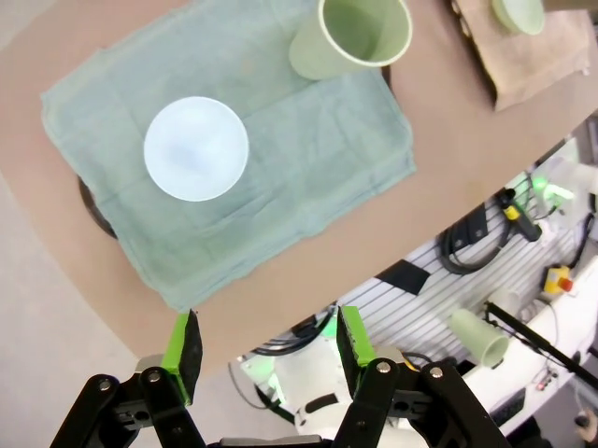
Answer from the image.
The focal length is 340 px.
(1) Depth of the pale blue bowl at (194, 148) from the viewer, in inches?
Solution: Approx. 14.0 inches
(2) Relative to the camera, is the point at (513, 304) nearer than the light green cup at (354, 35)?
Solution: Nope
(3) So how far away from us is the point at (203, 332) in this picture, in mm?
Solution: Approx. 484 millimetres
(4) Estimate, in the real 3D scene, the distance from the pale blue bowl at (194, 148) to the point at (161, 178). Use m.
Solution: Approx. 0.050 metres
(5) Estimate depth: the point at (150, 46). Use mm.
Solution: Approx. 345 millimetres
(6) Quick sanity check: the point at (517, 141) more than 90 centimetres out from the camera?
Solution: Nope
